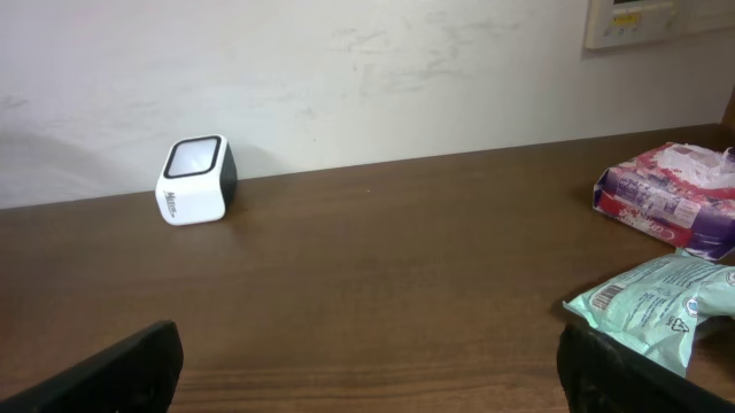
Operator: Could you check if the surface at column 432, row 39 is closer to the camera than 20 cm?
Robot: No.
Operator: I need the actual distance from the surface at column 133, row 33 to the surface at column 380, row 324, not the on-screen one. (in cm) Use a full sentence.
Robot: From the surface at column 133, row 33 to the surface at column 380, row 324 it is 53.8 cm.
Operator: I want to know how far the surface at column 494, row 240 is from the camera. (in cm) Use a full sentence.
Robot: The z-distance from the camera to the surface at column 494, row 240 is 40.3 cm.
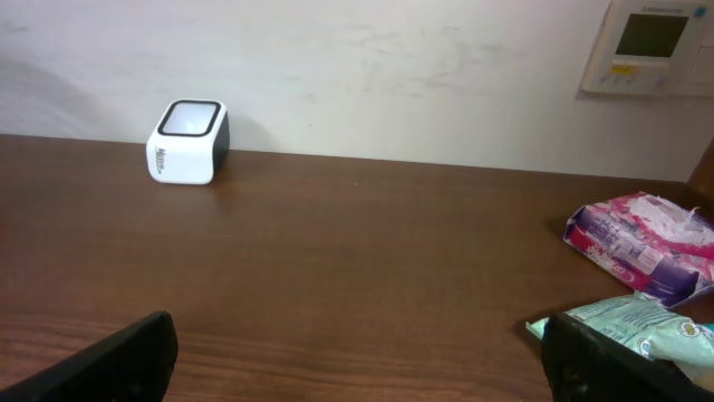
Operator: Could you check if the surface at column 242, row 376 is closer to the camera than 50 cm?
Robot: Yes.
Operator: I need the actual distance from the surface at column 337, row 113 to the surface at column 264, row 310, not the on-screen one. (in cm) Use a full sentence.
Robot: From the surface at column 337, row 113 to the surface at column 264, row 310 it is 37.1 cm.
Operator: I want to know how far the surface at column 578, row 135 is from the camera. (in cm) Use a full sentence.
Robot: The z-distance from the camera to the surface at column 578, row 135 is 59.8 cm.
